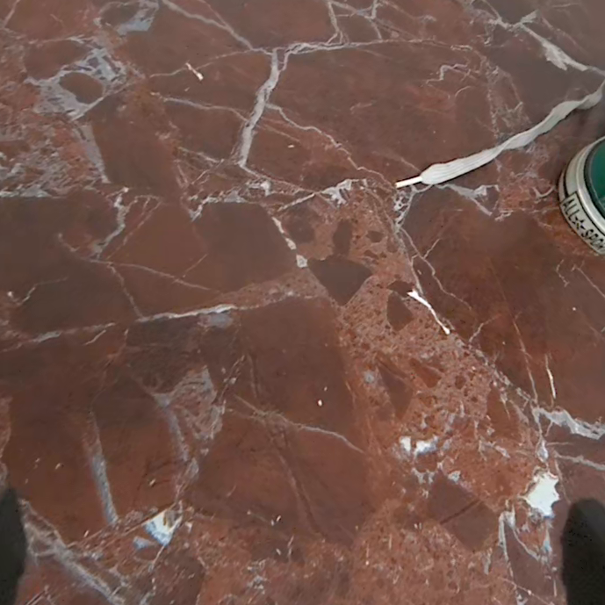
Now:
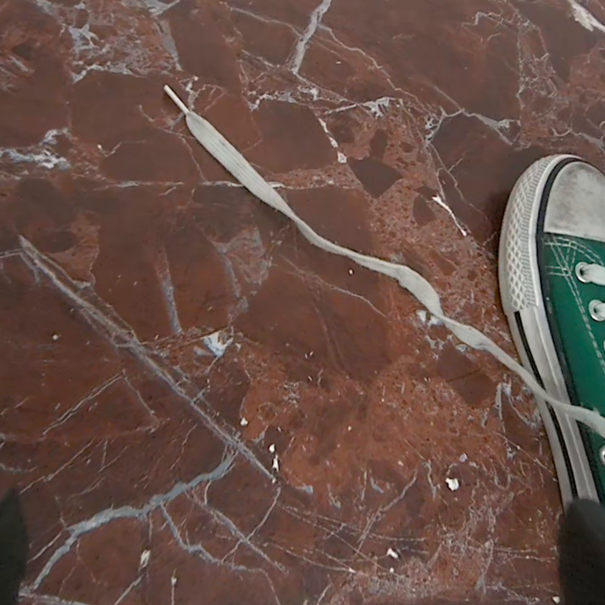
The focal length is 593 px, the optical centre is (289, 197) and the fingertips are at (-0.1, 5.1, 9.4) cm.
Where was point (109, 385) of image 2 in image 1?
out of view
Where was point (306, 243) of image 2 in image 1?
[265, 376]
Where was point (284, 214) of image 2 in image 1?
[237, 343]
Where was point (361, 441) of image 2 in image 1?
out of view
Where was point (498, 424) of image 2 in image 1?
[503, 567]
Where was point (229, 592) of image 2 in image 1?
out of view
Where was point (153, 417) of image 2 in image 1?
out of view
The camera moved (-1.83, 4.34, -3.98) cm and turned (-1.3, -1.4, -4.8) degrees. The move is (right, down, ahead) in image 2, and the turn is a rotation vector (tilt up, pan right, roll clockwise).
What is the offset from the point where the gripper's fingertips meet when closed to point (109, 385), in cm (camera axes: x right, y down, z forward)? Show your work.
Match in image 1: out of view, so can't triangulate
Depth ≈ 23.6 cm
Right of the camera ≈ -7.2 cm
Down from the camera ≈ 7.0 cm
From the fingertips = (right, down, depth) − fingertips = (-7.2, 7.0, 23.6) − (-0.1, 5.1, 9.4) = (-7.1, 1.9, 14.2) cm
Between the fingers? no
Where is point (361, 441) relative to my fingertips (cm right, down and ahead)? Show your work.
Match in image 1: out of view, so can't triangulate
Depth ≈ 26.3 cm
Right of the camera ≈ 3.2 cm
Down from the camera ≈ 10.1 cm
From the fingertips = (right, down, depth) − fingertips = (3.2, 10.1, 26.3) − (-0.1, 5.1, 9.4) = (3.3, 5.0, 16.9) cm
Between the fingers? no
